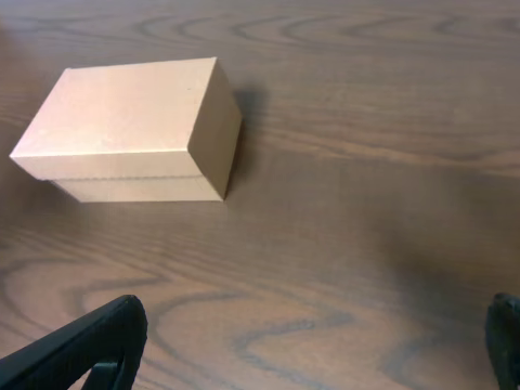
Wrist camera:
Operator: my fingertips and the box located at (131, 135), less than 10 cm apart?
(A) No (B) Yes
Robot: A
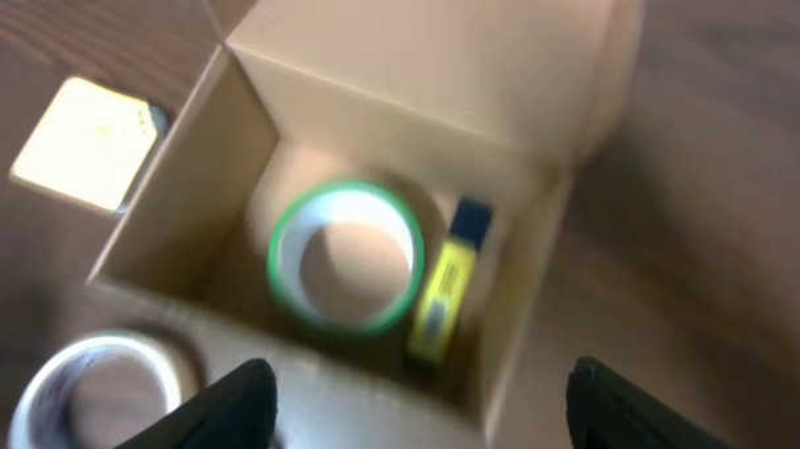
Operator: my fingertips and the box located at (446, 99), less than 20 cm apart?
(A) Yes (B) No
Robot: A
